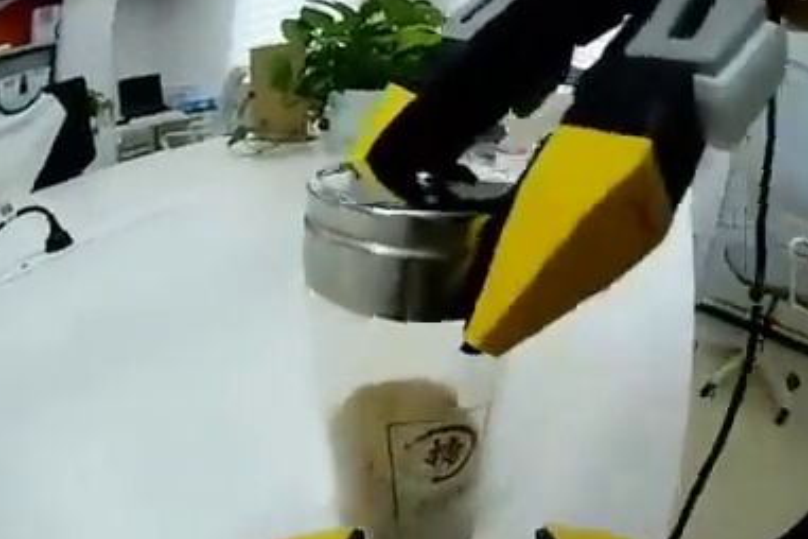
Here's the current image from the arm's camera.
Q: The shiny metal lid seen at (387, 259) — how wide is it in reality in meters? Leave out the unit.
A: 0.024
Q: What's farther from the viewpoint: the shiny metal lid seen at (387, 259) or the potted plant seen at (363, 47)?
A: potted plant
Q: How long would a straight line from the potted plant seen at (363, 47) to the shiny metal lid seen at (387, 259) be in meters? Leave out the unit.
A: 0.853
